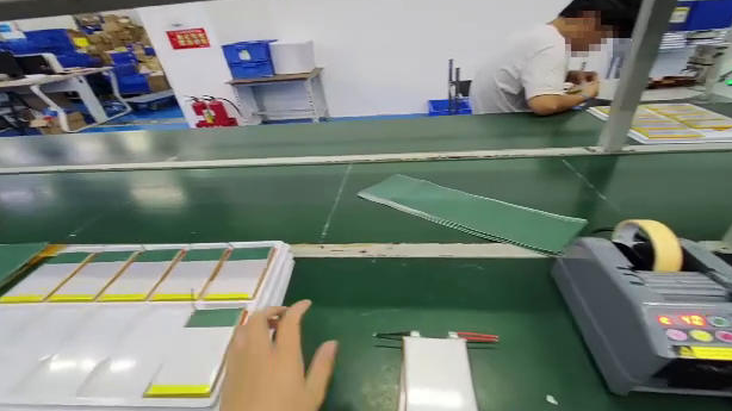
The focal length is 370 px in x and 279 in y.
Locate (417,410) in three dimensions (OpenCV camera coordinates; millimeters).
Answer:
(46, 245, 353)

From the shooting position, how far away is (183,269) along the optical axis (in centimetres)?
53.6

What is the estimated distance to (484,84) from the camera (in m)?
1.47

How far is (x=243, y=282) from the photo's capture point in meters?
0.50

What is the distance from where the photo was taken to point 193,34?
9.813ft

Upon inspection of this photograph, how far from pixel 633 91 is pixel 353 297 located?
0.84m

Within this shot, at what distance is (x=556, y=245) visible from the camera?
605 millimetres

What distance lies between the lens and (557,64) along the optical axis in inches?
48.76

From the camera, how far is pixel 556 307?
0.48m

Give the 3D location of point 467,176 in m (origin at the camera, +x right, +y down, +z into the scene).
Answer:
(0.275, -0.108, 1.010)

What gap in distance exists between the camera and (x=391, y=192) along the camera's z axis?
0.78 metres

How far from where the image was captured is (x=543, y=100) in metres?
1.22

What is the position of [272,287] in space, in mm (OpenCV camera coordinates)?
(-127, 145, 510)
